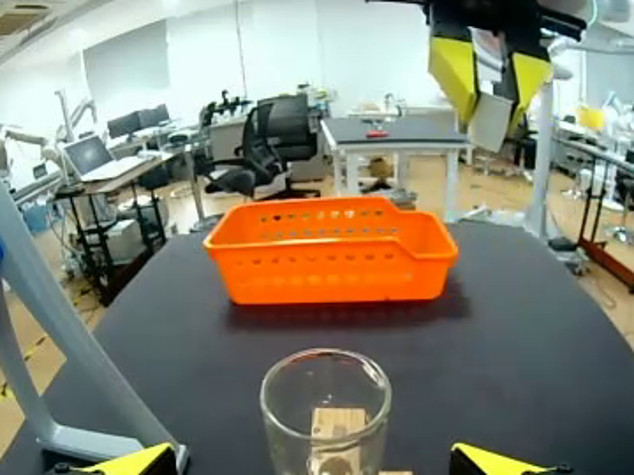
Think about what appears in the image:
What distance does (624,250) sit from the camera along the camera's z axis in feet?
7.450

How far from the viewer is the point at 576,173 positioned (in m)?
3.742

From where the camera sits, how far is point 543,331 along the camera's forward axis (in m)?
0.366

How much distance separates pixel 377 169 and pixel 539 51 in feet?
12.723

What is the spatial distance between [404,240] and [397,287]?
0.406ft

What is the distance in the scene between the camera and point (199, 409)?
301 millimetres

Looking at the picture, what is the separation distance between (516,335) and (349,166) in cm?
148.7

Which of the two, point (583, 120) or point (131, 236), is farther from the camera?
point (583, 120)

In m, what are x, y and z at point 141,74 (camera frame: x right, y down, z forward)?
(-2.603, -2.636, 4.926)

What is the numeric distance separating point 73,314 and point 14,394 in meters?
0.134

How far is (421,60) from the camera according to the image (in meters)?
4.613

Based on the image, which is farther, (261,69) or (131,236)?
(261,69)

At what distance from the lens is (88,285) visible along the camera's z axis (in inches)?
89.85

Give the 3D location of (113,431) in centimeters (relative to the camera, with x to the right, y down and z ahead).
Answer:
(-19.1, 17.2, 27.4)

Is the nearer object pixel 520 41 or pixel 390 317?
pixel 520 41

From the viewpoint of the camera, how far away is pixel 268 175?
7.707ft

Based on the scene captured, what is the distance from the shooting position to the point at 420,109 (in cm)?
477.5

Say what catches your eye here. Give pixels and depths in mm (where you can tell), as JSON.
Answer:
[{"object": "orange basket", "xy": [333, 252], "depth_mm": 406}, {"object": "clear test tube", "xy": [326, 401]}]
